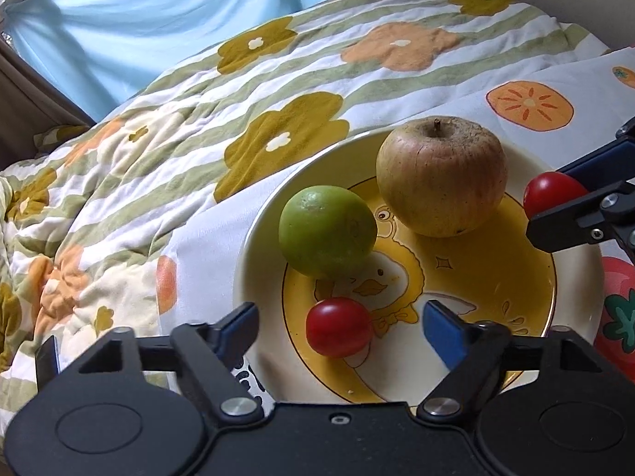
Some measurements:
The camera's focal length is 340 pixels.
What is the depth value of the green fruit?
0.17 m
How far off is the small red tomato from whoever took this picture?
0.16 m
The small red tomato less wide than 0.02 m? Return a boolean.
False
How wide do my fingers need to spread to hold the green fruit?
0.05 m
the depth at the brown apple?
0.16 m
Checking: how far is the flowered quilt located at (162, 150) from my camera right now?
0.71 m
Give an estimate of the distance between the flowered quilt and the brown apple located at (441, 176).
0.74 m
